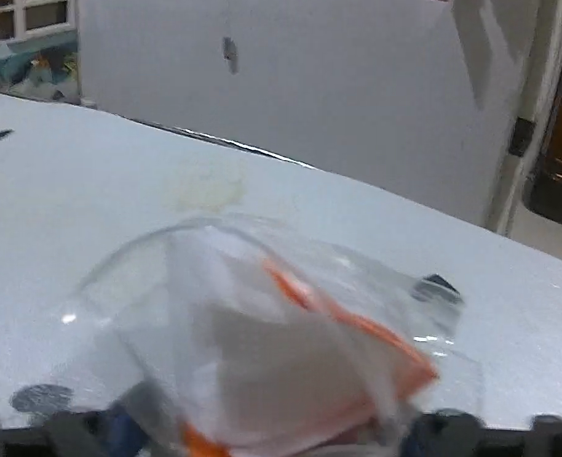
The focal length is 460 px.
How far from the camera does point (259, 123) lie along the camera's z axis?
0.987 metres

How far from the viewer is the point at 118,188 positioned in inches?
11.79

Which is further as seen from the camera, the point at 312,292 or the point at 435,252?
the point at 435,252

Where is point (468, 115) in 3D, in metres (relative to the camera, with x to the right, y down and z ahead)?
(0.329, -0.204, 0.745)

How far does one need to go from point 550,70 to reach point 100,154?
77.0cm

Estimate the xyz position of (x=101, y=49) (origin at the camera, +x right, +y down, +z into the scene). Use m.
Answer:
(-0.487, -0.505, 1.133)

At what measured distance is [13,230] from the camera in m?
0.251

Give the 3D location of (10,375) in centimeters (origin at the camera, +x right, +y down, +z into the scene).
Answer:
(-11.4, 5.9, 16.1)

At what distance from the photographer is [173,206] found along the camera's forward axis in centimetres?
28.3

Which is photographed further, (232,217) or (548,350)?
(232,217)

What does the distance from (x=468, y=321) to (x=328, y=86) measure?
73.0cm

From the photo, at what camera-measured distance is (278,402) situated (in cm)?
9.5

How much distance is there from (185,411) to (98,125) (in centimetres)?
36.9

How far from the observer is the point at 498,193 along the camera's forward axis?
79.7 centimetres

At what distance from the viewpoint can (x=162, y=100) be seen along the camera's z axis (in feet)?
3.617

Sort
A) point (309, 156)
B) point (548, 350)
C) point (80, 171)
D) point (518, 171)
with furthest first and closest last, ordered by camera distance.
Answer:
1. point (309, 156)
2. point (518, 171)
3. point (80, 171)
4. point (548, 350)

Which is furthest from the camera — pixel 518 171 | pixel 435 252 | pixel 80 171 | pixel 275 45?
pixel 275 45

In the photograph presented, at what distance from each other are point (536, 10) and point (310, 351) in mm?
764

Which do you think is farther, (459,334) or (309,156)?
(309,156)

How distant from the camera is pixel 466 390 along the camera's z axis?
0.170 metres

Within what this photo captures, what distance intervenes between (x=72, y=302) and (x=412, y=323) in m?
0.162

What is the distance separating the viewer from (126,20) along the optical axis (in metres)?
1.047

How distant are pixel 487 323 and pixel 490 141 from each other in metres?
0.634
